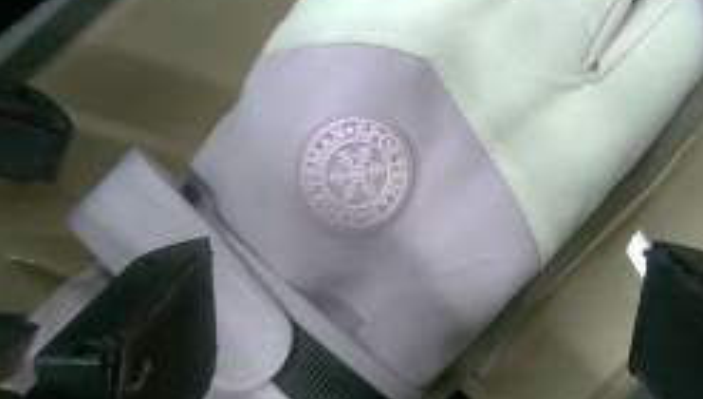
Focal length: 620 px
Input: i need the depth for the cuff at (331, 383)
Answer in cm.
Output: 14.3 cm
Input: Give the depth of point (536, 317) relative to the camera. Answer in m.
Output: 0.199 m
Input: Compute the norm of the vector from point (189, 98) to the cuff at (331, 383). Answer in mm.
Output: 136 mm
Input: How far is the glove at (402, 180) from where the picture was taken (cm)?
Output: 15.8 cm
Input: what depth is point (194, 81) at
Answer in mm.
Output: 235 mm
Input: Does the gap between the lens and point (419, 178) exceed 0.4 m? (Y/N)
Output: N
